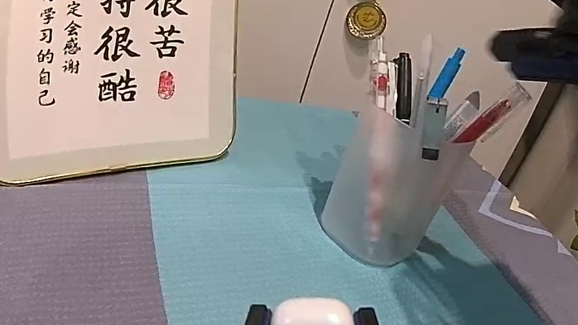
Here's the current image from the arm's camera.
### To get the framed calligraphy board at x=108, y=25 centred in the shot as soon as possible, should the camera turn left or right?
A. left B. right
A

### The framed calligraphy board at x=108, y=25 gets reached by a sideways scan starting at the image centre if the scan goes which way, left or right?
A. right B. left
B

